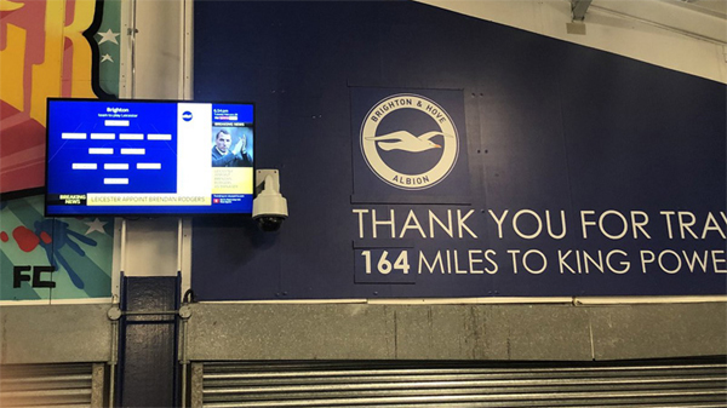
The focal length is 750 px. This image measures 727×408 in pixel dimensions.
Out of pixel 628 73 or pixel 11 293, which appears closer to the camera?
pixel 11 293

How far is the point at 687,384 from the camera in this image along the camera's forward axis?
15.1 ft

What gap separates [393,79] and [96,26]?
187cm

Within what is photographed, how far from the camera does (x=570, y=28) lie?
16.8ft

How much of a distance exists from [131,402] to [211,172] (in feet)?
4.42

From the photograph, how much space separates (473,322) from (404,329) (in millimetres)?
417

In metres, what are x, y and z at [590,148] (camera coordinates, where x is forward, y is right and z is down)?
(4.89, 1.48, -0.36)

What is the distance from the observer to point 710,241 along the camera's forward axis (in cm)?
486

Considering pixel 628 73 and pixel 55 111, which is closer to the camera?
pixel 55 111

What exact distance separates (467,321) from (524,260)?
54 cm

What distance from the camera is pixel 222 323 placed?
4.25 meters

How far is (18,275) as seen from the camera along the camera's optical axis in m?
4.23

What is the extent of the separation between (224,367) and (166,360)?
12.8 inches

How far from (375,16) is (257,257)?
69.9 inches

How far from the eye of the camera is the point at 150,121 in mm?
4309

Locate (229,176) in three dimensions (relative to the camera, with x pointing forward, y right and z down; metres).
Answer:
(4.31, -0.77, -0.16)

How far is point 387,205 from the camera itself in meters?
4.58

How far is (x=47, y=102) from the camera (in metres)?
4.22

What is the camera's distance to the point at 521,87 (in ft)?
16.2

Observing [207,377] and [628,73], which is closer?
[207,377]

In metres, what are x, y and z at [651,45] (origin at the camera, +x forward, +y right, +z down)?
(5.20, 2.00, -1.10)
